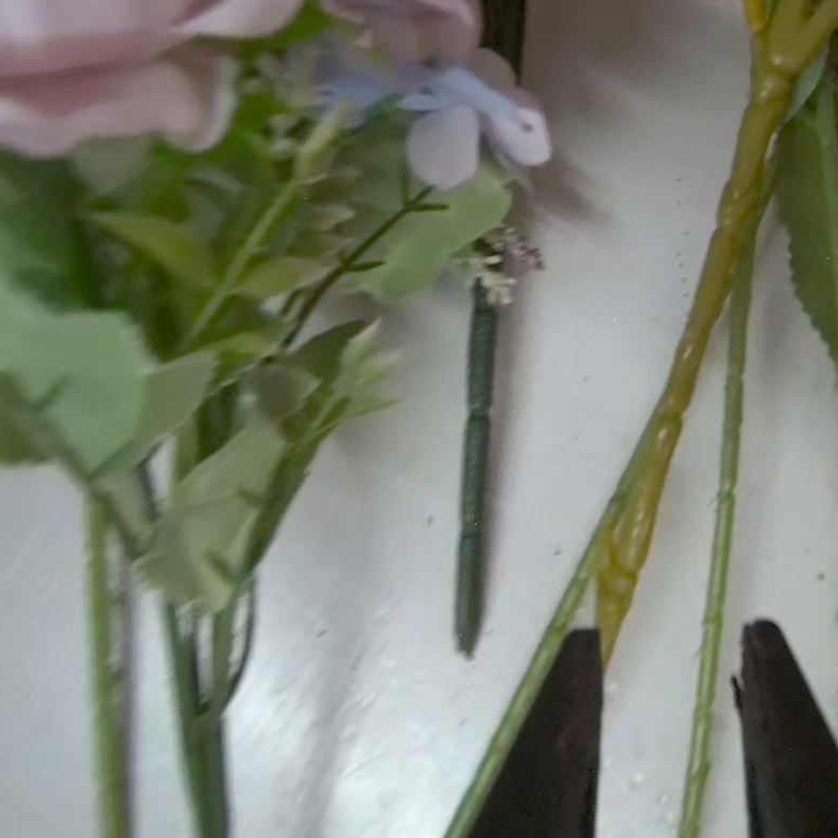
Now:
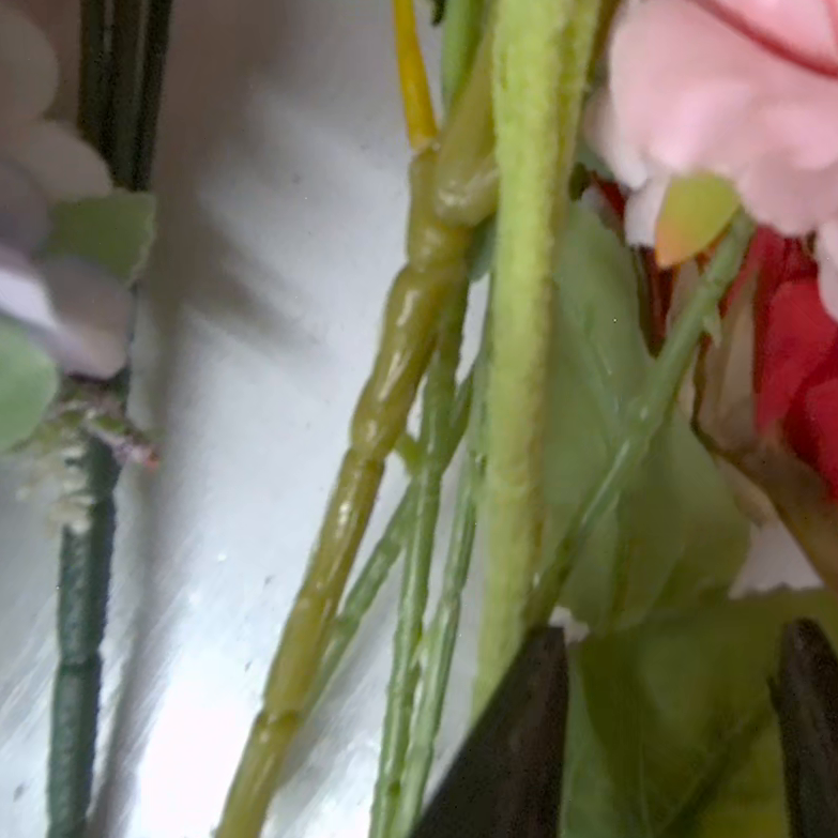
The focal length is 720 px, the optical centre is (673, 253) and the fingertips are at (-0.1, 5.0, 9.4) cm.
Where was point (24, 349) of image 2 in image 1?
[487, 178]
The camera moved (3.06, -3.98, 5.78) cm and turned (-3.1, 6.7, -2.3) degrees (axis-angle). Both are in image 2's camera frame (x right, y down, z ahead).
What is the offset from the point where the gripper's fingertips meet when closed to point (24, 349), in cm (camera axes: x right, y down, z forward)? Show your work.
Same point in image 1: (487, 178)
Lens distortion: small
With the camera's turn undone = (487, 178) rotated by (3.1, -6.7, 2.3) degrees = (396, 125)
Shift in x = 396 − 24 = 372 px
Pixels from centre = 396 − 673 = -277 px
Depth = (focal length × move right − pixels from centre × move ahead) ÷ shift = (720 × 3.06 − (-277) × 5.78) ÷ 372 = (2203.2 − (-1601.06)) ÷ 372 = 3804.26 ÷ 372 = 10.2 cm
Right of the camera = (x − centre x) × depth ÷ focal length = (24 − 673) × 10.2 ÷ 720 = -9.2 cm
Down from the camera = (y − centre y) × depth ÷ focal length = (349 − 253) × 10.2 ÷ 720 = 1.4 cm
Offset = (right, down, depth) − fingertips = (-9.2, 1.4, 10.2) − (-0.1, 5.0, 9.4) = (-9.1, -3.6, 0.8) cm
If I closed now, would that point be between the fingertips? no
